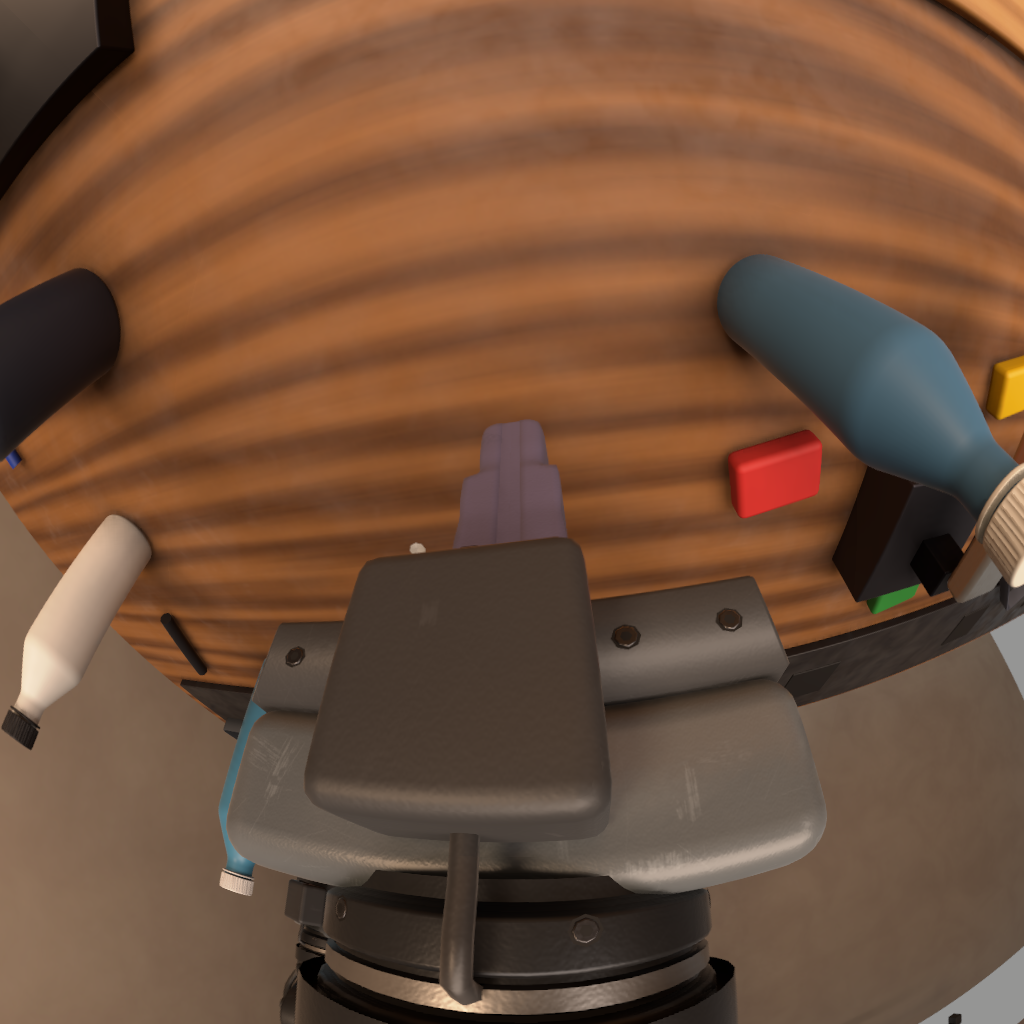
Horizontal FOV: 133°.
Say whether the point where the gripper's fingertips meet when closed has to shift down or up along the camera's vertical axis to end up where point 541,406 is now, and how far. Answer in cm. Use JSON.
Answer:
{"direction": "up", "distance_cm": 3.6}

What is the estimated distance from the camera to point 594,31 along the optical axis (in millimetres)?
103

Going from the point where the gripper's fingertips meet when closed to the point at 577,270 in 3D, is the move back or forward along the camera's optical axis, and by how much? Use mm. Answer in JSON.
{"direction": "forward", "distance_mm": 24}

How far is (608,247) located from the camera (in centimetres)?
17.3

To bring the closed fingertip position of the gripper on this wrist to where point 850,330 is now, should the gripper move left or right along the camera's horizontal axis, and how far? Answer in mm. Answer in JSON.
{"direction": "right", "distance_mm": 102}

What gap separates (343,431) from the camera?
23.9cm

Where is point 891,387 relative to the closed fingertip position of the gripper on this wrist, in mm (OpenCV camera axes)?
(102, -14, -71)

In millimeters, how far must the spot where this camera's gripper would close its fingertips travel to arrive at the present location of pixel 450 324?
89

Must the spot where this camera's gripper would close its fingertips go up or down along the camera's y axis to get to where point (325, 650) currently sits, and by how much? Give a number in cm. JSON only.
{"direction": "down", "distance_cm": 4.7}

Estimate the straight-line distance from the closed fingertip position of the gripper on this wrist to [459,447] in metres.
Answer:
0.10

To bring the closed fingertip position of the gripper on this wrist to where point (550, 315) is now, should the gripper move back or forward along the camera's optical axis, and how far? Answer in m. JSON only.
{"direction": "forward", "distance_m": 0.039}

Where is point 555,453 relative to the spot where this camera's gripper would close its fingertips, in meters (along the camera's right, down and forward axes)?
(0.023, -0.013, 0.092)

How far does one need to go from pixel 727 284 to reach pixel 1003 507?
15.7 centimetres

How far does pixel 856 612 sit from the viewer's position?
1.199 feet

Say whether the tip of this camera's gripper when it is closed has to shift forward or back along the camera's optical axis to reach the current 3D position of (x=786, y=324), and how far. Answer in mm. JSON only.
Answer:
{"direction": "back", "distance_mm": 28}

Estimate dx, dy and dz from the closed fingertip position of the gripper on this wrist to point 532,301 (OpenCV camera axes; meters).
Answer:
(0.008, -0.079, 0.035)

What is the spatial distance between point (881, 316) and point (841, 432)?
4.1cm

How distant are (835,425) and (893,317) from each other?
0.136 ft

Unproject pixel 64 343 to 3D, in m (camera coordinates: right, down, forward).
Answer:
(-0.243, -0.092, 0.136)

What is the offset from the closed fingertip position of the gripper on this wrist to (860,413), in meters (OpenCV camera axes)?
(0.099, -0.008, -0.060)
